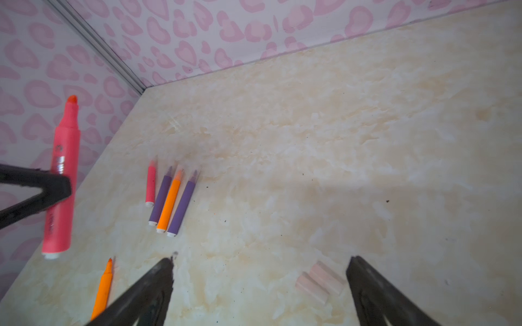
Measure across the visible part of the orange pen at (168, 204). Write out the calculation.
Real size ~ 12.7 cm
Opposite edges: (160, 232), (181, 167)
Size in the image = sqrt((181 - 160)**2 + (232 - 167)**2) = 68 px
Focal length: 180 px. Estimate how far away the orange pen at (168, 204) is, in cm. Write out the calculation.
Depth = focal length * real size / size in the image = 180 * 12.7 / 68 = 33.6 cm
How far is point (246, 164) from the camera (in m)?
0.348
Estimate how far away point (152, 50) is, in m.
0.608
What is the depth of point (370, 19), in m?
0.417
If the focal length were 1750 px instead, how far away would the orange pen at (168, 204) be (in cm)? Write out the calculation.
Depth = focal length * real size / size in the image = 1750 * 12.7 / 68 = 326.8 cm
